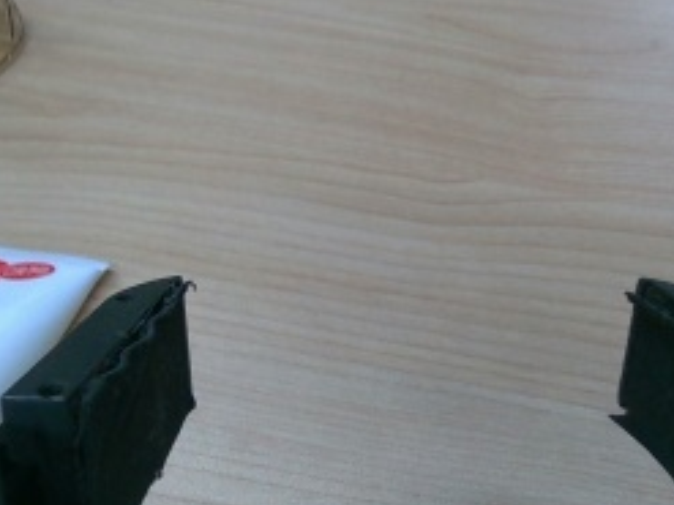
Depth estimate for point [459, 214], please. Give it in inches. 7.8 in.
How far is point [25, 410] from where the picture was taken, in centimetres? 6.4 cm or so.
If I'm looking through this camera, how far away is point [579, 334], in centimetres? Around 16.9 cm.
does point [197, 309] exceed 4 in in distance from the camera Yes.
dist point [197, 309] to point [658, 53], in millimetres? ~211 mm
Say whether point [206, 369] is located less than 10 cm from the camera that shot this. No.
